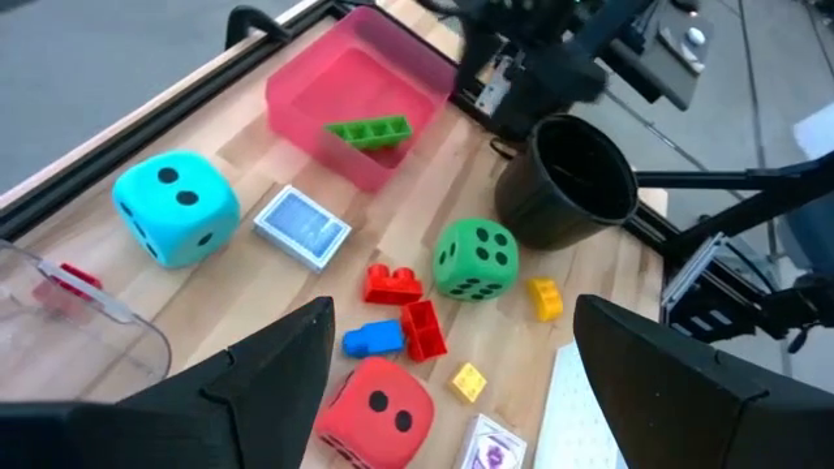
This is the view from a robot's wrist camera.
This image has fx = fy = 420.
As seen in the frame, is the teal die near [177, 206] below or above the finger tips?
above
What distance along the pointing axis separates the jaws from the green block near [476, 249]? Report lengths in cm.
35.7cm
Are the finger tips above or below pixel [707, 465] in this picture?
above
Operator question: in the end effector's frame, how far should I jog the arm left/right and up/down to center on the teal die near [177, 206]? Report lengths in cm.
22.4cm to the left; 4.4cm down
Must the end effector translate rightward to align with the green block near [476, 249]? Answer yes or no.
yes
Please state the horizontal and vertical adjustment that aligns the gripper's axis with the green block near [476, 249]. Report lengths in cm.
5.3cm to the right; 12.3cm down
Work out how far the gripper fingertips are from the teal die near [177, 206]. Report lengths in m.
0.345m
